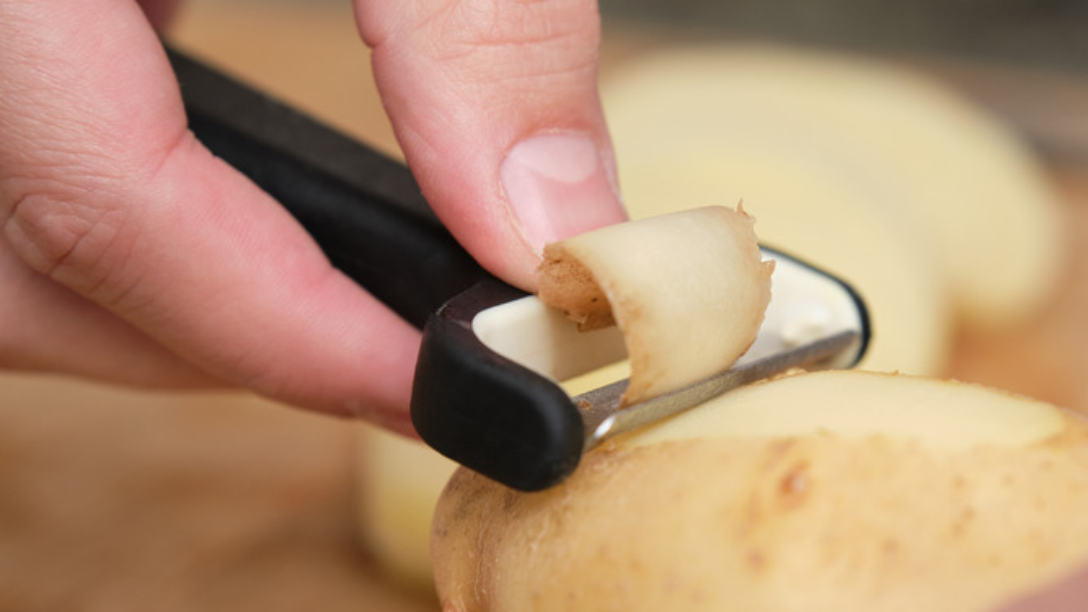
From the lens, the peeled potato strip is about 0.224 meters away.
